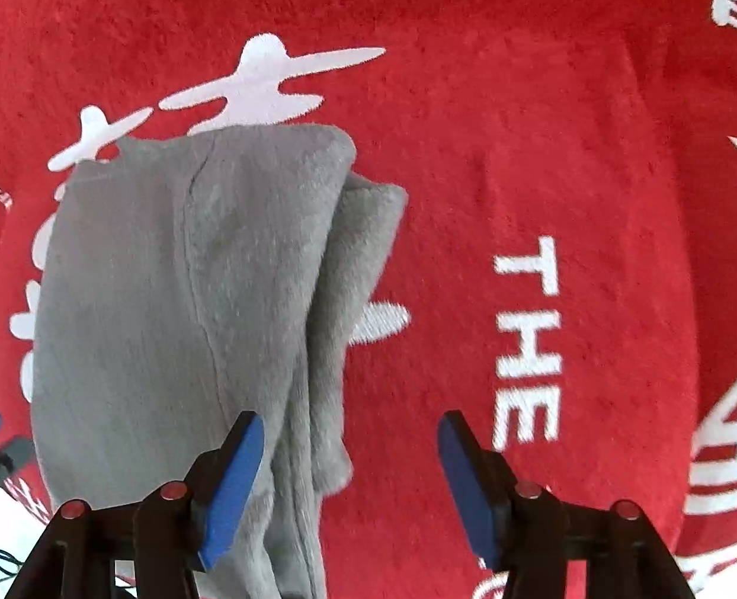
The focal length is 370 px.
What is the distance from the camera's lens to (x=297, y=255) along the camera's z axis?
0.131m

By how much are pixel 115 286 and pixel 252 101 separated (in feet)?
0.515

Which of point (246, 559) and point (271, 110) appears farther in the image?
point (271, 110)

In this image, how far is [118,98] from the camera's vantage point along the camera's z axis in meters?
0.247

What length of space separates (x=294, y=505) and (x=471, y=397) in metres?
0.092

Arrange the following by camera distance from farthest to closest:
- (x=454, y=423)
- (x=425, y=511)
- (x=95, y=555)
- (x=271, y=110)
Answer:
(x=271, y=110), (x=425, y=511), (x=454, y=423), (x=95, y=555)

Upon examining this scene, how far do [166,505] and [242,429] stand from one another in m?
0.036

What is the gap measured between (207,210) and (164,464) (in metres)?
0.120

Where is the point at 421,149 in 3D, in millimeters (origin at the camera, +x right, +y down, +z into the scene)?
(30, -84, 191)

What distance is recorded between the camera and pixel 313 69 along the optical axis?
21.9cm

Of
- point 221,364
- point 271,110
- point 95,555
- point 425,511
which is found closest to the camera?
point 95,555

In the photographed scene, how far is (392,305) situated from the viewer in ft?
0.573

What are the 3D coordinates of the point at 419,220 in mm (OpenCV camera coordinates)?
(26, -40, 182)

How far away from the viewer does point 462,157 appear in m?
0.186

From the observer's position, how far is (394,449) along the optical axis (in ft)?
0.534

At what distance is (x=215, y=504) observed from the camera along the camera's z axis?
67 mm

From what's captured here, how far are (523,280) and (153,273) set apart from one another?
6.94 inches

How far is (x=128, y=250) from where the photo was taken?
15.6 cm

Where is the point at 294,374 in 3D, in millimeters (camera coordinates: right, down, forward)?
(-27, 27, 130)

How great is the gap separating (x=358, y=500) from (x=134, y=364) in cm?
12.7

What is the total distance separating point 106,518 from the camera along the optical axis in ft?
0.190

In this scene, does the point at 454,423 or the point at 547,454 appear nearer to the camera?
the point at 454,423

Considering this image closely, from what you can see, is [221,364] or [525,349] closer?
[221,364]
